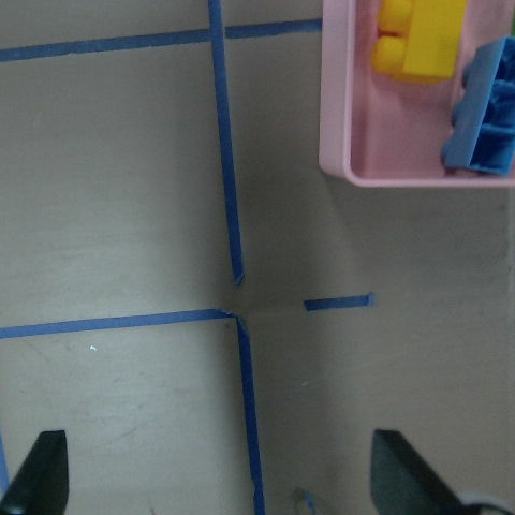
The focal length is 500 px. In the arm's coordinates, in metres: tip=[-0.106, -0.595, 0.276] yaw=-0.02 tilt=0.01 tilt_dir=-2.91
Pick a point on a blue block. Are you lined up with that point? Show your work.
Blue block: at (487, 120)
Going straight down, the gripper lands at: (203, 287)
Error right in the image ~ 0.223 m
Error up in the image ~ 0.135 m
Image right, in the arm's axes = (cos(yaw), sin(yaw)) = (cos(-0.02), sin(-0.02)) = (1.000, -0.020)
Image up, in the arm's axes = (-sin(yaw), cos(yaw)) = (0.020, 1.000)
Move = error right * image right + error up * image up = 0.223 * (1.000, -0.020) + 0.135 * (0.020, 1.000) = (0.226, 0.131) m
Goal = tip + move = (-0.106, -0.595) + (0.226, 0.131) = (0.120, -0.464) m
Length of the move = sqrt(0.226**2 + 0.131**2) = 0.261 m
Lined up (within 0.02 m)? 0.261 >= 0.02, so no
